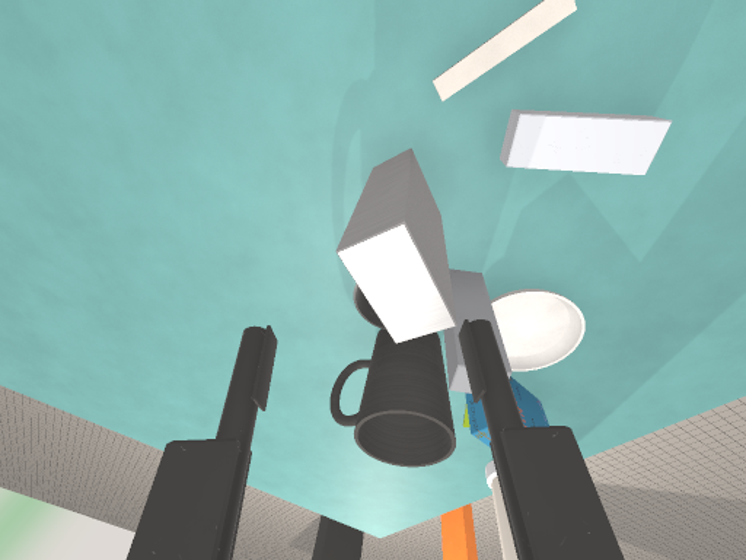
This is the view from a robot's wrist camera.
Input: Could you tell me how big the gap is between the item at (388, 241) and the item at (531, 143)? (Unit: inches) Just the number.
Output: 2.2
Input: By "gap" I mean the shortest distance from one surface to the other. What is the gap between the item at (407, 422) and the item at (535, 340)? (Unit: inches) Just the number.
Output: 1.2
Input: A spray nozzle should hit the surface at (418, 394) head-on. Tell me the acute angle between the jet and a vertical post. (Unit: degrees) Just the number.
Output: 87
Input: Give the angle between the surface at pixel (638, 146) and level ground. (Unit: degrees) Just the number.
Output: 0
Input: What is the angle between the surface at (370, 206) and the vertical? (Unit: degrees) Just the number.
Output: 0
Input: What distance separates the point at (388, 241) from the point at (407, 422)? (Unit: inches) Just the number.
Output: 9.9
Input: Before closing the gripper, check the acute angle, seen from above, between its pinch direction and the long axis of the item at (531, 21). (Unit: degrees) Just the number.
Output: 33
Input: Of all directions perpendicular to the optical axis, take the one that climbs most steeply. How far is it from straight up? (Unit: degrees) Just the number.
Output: 55
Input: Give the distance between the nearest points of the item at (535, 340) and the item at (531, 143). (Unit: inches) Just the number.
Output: 4.3
